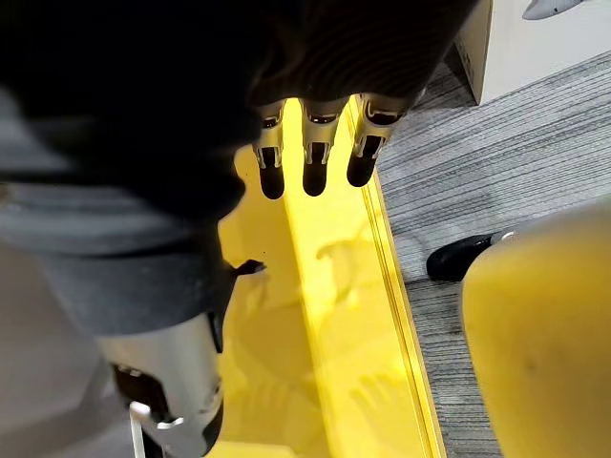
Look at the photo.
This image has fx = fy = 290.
Please tell me the depth of pixel <531, 92> as seen from the camera.
A) 158.7 centimeters B) 107.1 centimeters C) 72.3 centimeters D) 48.8 centimeters
Answer:
D
Tell me if pixel <456, 80> is farther away than pixel <581, 213>.
A) Yes B) No
Answer:
A
depth from camera for pixel <471, 132>
A) 53.3 centimeters B) 88.9 centimeters
Answer:
A
Roughly how far is pixel <483, 164> from pixel <471, 132> in the actual scene?
A) 6.5 centimeters B) 3.7 centimeters
Answer:
A
